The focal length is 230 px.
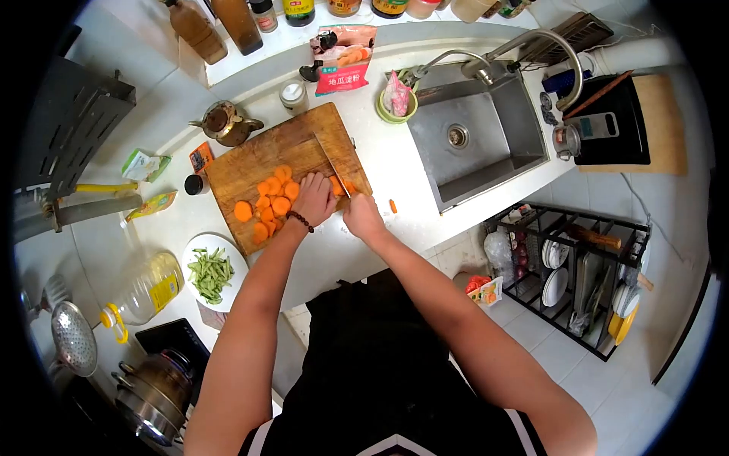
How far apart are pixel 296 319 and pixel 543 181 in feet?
5.111

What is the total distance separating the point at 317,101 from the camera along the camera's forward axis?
55.2 centimetres

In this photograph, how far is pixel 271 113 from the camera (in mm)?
542

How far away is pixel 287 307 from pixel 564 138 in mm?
1182

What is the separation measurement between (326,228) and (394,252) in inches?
11.78

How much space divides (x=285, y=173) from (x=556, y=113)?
1076mm

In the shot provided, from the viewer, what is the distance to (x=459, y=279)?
5.521ft

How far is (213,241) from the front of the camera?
55.4cm

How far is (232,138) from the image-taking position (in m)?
0.463

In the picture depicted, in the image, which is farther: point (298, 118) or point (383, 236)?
point (298, 118)

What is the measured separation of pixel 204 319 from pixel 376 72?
0.940 m

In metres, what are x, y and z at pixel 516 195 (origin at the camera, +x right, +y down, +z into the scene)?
(0.525, -0.099, 0.716)

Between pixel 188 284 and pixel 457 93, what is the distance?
3.958 ft

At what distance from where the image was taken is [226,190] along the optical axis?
0.525 m

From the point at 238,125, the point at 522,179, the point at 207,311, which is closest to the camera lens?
the point at 238,125

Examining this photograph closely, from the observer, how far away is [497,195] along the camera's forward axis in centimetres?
70.6

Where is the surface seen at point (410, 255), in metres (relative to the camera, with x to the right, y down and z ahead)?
(0.073, 0.059, 0.416)

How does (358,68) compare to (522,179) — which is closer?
(358,68)

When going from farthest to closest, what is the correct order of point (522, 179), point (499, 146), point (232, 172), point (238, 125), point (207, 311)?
point (499, 146)
point (522, 179)
point (207, 311)
point (232, 172)
point (238, 125)

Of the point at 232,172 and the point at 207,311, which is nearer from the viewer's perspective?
the point at 232,172

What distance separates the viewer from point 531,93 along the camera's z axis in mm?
679

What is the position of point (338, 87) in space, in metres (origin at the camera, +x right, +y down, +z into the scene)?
(-0.082, -0.347, 0.523)

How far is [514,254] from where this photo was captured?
1.259 meters
